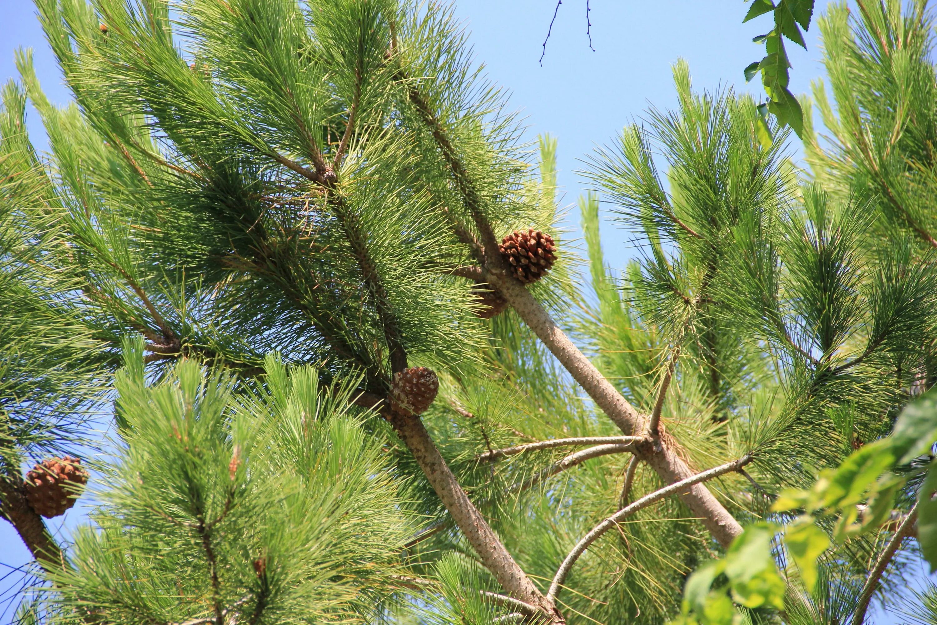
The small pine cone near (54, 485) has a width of eight centimetres.
